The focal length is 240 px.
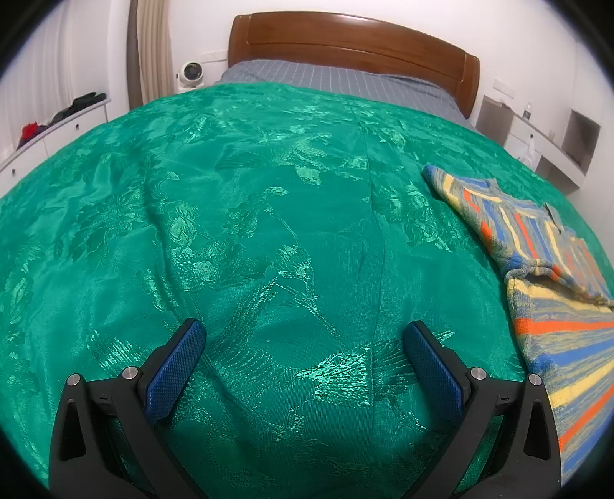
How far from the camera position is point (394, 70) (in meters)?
1.115

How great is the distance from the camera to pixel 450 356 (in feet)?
0.224

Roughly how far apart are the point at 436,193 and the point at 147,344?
24.3 centimetres

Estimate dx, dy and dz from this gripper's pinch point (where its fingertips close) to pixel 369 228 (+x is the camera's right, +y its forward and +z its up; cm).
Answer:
(3.9, 0.8, 5.2)

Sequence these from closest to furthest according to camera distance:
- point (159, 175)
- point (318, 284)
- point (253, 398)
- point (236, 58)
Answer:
point (253, 398) < point (318, 284) < point (159, 175) < point (236, 58)

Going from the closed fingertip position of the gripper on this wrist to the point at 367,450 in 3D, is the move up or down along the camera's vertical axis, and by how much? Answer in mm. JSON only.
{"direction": "down", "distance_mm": 32}

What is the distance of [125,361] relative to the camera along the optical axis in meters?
0.070

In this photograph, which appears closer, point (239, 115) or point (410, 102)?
point (239, 115)

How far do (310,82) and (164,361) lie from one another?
1.260 meters

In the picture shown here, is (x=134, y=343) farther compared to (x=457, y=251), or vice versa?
(x=457, y=251)

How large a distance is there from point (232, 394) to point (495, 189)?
0.361 m

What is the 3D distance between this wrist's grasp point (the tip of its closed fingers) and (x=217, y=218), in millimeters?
77

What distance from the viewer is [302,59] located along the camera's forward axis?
115.2 centimetres

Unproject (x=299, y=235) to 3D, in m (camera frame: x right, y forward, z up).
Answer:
(-0.003, 0.127, 0.011)

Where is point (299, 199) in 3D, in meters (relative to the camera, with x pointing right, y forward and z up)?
(-0.003, 0.152, 0.037)

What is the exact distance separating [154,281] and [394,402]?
0.118 metres

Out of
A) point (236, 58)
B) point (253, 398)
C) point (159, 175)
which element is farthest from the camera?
point (236, 58)

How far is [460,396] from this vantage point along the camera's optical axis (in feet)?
0.169

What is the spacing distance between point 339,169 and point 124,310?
183mm

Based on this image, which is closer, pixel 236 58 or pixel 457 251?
pixel 457 251

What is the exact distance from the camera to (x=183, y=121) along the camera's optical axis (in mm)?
276

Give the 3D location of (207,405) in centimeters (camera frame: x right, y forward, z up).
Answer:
(-3.6, 7.0, -5.6)

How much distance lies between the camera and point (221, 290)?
0.100 meters

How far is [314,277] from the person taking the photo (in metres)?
0.108

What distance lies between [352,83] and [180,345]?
52.93 inches

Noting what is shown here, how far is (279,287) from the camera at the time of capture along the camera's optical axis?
0.337 ft

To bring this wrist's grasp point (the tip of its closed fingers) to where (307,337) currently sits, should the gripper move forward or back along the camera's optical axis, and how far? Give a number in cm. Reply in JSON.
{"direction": "back", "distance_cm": 4.3}
